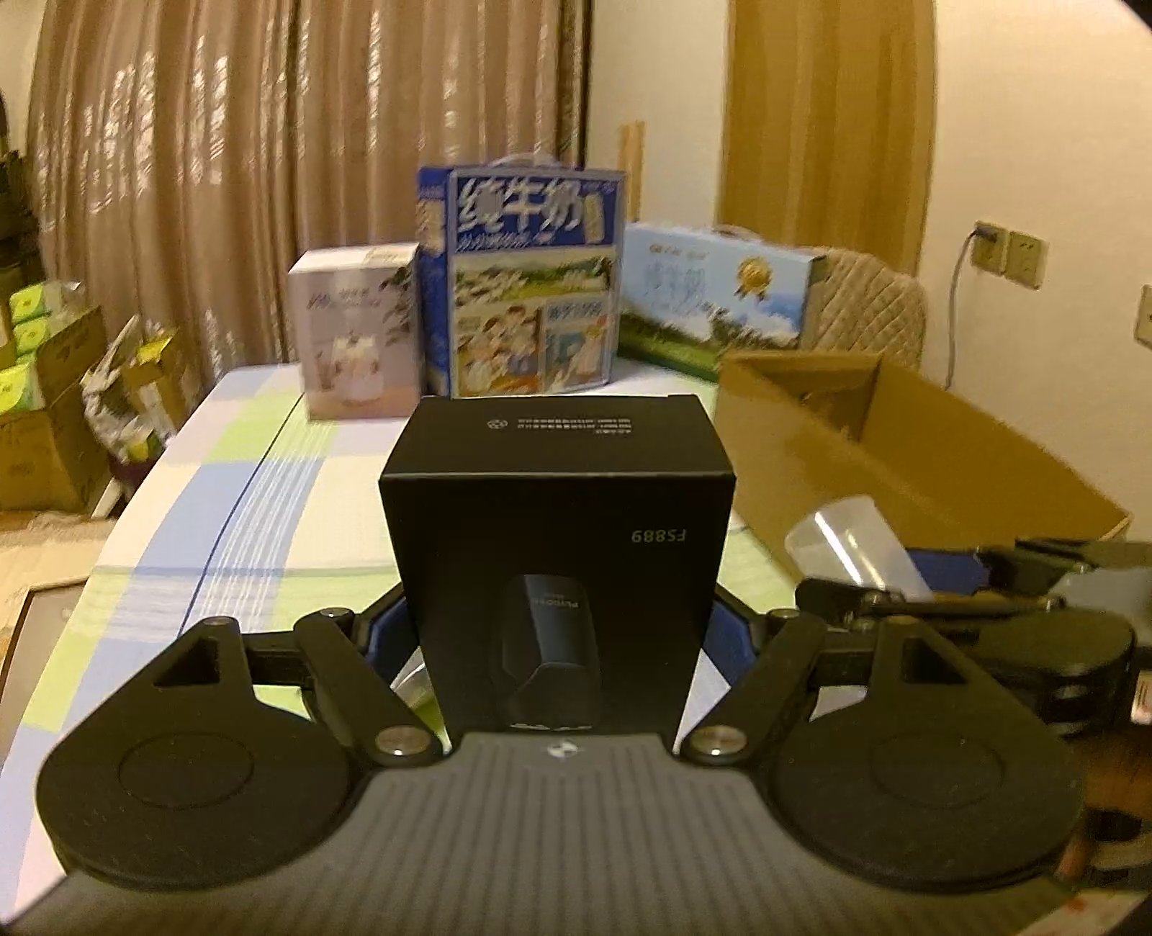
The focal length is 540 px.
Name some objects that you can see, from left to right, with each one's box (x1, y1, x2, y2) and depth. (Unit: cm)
1. brown curtain: [29, 0, 589, 380], 111.1 cm
2. brown cardboard box: [122, 332, 199, 442], 88.5 cm
3. blue milk carton box: [418, 166, 624, 397], 56.6 cm
4. blue milk carton box: [619, 223, 824, 379], 70.9 cm
5. brown cardboard box: [716, 351, 1130, 577], 36.0 cm
6. brown curtain: [718, 0, 935, 273], 72.9 cm
7. beige quilted chair: [801, 248, 927, 369], 85.1 cm
8. wall socket: [971, 221, 1009, 276], 71.2 cm

